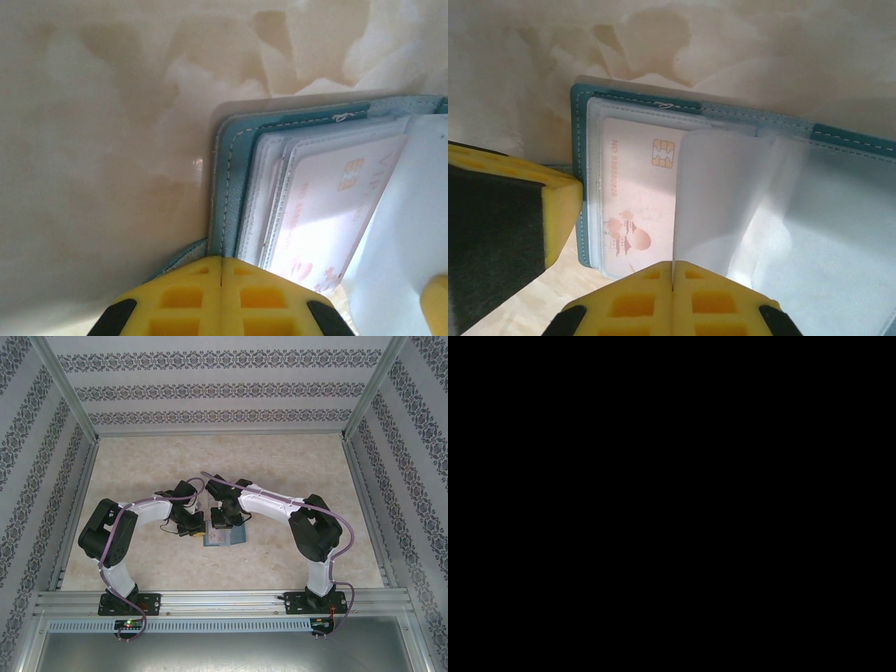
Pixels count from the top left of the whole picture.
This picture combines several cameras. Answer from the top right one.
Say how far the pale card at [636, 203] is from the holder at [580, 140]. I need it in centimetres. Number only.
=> 3.9
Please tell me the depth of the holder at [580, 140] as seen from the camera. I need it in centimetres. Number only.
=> 12.7
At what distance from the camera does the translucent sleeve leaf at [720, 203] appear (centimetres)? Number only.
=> 11.9
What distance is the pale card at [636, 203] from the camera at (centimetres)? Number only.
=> 13.0
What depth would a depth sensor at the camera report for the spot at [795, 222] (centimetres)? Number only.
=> 11.4
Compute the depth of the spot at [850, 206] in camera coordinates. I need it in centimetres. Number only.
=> 10.6
